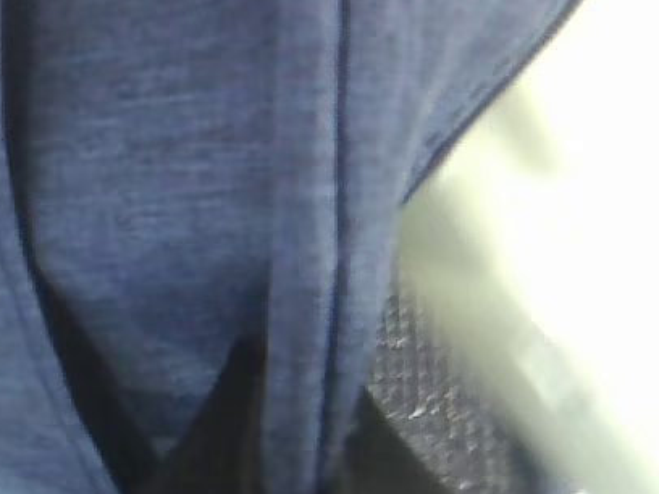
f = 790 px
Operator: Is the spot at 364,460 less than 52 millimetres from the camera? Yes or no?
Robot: no
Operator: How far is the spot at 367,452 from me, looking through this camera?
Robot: about 88 millimetres
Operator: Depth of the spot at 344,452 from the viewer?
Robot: about 88 millimetres
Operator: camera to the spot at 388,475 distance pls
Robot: about 84 millimetres
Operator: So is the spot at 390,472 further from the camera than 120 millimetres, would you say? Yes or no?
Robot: no
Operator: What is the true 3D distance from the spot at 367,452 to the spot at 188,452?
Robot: about 19 millimetres
